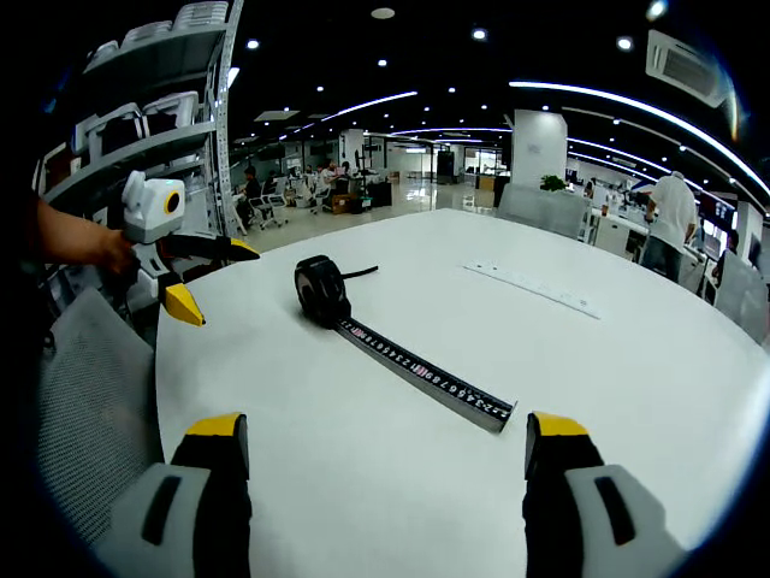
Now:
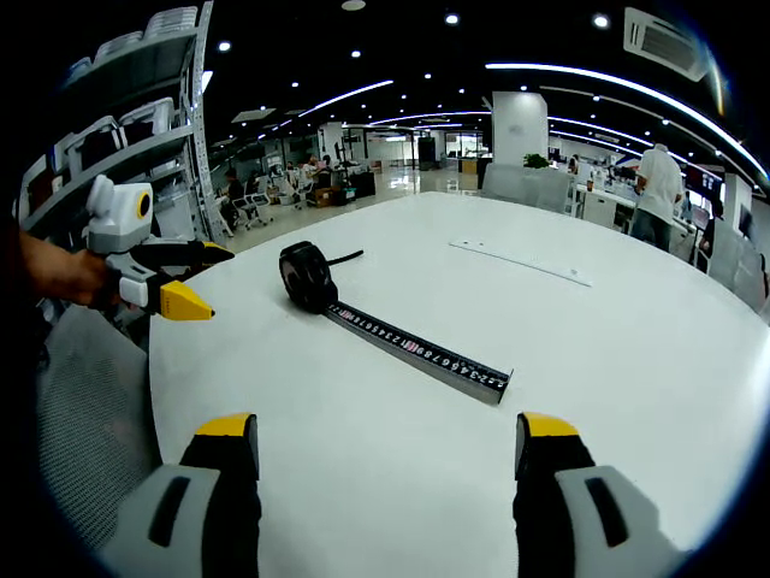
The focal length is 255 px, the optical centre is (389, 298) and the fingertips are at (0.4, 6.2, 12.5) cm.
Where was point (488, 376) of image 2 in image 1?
[492, 405]
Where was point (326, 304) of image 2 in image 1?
[339, 319]
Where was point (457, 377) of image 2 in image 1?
[463, 404]
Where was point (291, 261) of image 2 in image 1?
[307, 274]
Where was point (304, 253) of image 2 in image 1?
[321, 268]
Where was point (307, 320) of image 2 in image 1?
[318, 333]
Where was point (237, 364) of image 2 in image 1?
[246, 370]
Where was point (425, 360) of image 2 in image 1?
[432, 385]
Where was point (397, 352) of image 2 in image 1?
[406, 374]
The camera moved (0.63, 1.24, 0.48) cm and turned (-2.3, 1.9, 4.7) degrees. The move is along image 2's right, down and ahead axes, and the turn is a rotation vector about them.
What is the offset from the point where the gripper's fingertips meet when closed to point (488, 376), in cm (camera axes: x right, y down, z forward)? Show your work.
In image 1: (492, 405)
Lens distortion: too large to triangulate
Depth ≈ 20.4 cm
Right of the camera ≈ 8.6 cm
Down from the camera ≈ 6.8 cm
From the fingertips = (right, down, depth) − fingertips = (8.6, 6.8, 20.4) − (0.4, 6.2, 12.5) = (8.2, 0.6, 7.9) cm
Is that point where the fingertips would close? no
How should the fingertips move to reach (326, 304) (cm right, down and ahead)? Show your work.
In image 1: (339, 319)
Lens distortion: small
Corrected for the turn = (339, 319) rotated by (2.3, -1.9, -4.7) degrees = (332, 313)
Parallax in y = 313 − 304 = 9 px, too small to triangulate
Depth ≈ 32.5 cm
Right of the camera ≈ -8.2 cm
Down from the camera ≈ 0.8 cm
From the fingertips = (right, down, depth) − fingertips = (-8.2, 0.8, 32.5) − (0.4, 6.2, 12.5) = (-8.6, -5.4, 20.0) cm
Is that point where the fingertips would close? no
